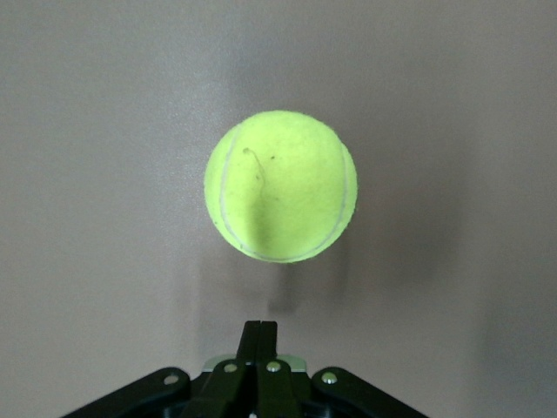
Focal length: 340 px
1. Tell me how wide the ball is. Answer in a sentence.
It measures about 5.7cm.
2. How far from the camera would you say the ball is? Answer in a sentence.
It's 11.5cm away.
